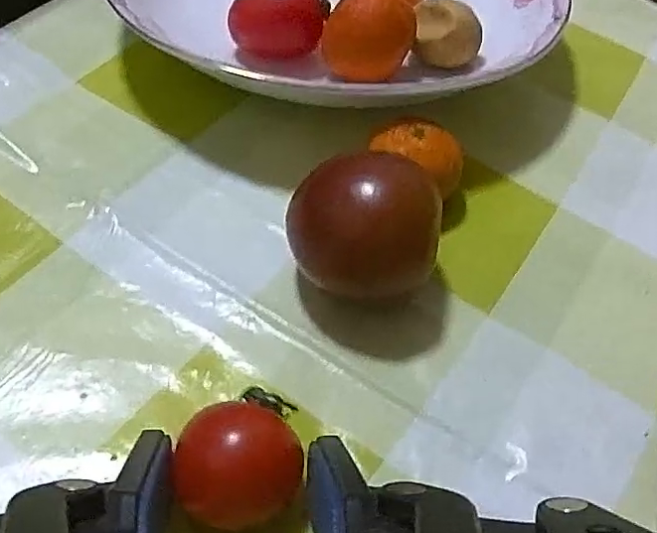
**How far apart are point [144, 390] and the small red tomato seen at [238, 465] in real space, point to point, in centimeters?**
5.1 centimetres

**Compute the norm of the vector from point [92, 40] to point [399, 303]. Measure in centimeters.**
16.4 centimetres

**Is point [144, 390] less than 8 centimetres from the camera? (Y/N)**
N

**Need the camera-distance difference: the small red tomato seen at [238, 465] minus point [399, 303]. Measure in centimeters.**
-6.7 centimetres

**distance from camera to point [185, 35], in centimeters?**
25.9 centimetres

